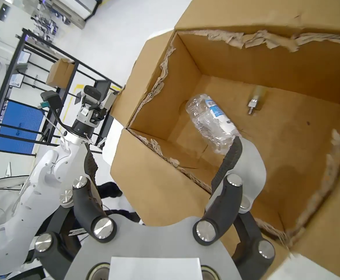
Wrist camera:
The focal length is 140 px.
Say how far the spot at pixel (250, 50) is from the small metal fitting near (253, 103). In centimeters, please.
11.6 cm or so.
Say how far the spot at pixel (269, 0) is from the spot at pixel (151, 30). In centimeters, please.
210.0 cm or so.
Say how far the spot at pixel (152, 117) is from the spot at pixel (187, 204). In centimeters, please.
20.7 cm or so.
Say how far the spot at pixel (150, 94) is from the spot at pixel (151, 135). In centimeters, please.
11.1 cm or so.
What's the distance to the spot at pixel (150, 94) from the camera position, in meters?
Roughly 0.289 m.
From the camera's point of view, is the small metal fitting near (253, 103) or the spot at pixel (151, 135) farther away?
That's the spot at pixel (151, 135).
